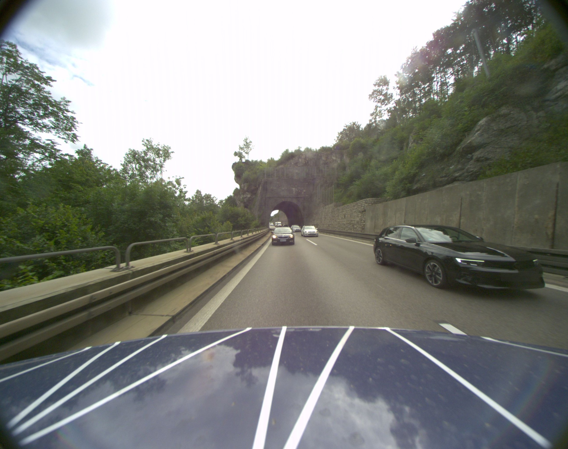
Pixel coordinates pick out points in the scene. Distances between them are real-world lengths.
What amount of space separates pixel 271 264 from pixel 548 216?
875cm

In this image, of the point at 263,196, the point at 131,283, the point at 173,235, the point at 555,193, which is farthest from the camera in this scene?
the point at 263,196

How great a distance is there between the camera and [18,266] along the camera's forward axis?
858cm

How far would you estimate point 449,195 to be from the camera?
9196 mm

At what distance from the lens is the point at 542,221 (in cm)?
578

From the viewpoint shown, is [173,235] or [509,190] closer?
[509,190]

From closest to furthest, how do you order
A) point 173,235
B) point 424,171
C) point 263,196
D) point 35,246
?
1. point 35,246
2. point 173,235
3. point 424,171
4. point 263,196

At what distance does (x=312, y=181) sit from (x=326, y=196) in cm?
1668

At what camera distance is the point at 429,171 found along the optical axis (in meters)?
13.9

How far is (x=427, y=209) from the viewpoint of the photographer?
10.6 m

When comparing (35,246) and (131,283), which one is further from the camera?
(35,246)

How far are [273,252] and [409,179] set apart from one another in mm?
11886

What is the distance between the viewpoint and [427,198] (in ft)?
34.9

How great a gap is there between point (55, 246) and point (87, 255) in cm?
131

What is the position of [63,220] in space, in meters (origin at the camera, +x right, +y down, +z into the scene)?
(-11.19, -0.33, 10.06)

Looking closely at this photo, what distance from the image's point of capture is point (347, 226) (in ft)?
77.3

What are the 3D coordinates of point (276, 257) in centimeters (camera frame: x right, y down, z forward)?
(-41, 158, 1008)

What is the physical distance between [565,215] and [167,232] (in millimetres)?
17410

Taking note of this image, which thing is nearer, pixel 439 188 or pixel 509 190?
pixel 509 190

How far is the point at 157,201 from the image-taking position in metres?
13.7

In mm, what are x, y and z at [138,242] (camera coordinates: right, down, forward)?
(-9789, 1030, 13291)

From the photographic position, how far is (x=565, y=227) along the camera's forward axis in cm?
529

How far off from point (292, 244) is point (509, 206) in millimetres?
12228
